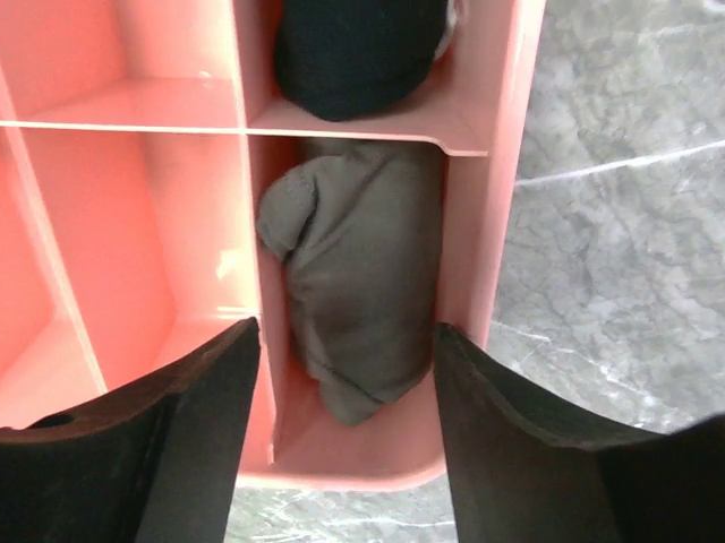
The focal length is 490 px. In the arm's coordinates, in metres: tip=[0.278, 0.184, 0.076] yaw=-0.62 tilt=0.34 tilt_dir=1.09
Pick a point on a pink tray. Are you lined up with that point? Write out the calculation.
Pink tray: at (84, 119)
Going straight down, the gripper lands at: (344, 319)
Offset right in the picture ≈ -0.069 m
Offset up in the picture ≈ 0.060 m
Picture right, in the arm's axes = (cos(yaw), sin(yaw)) = (cos(-0.62), sin(-0.62)) = (0.814, -0.581)
Picture up, in the arm's axes = (-sin(yaw), cos(yaw)) = (0.581, 0.814)
Move = offset right * picture right + offset up * picture up = -0.069 * (0.814, -0.581) + 0.060 * (0.581, 0.814) = (-0.021, 0.089) m
Target = tip + move = (0.278, 0.184) + (-0.021, 0.089) = (0.257, 0.273) m
Distance to move = sqrt((-0.021)^2 + 0.089^2) = 0.091 m
Lined up (within 0.02 m)? 0.091 >= 0.02, so no
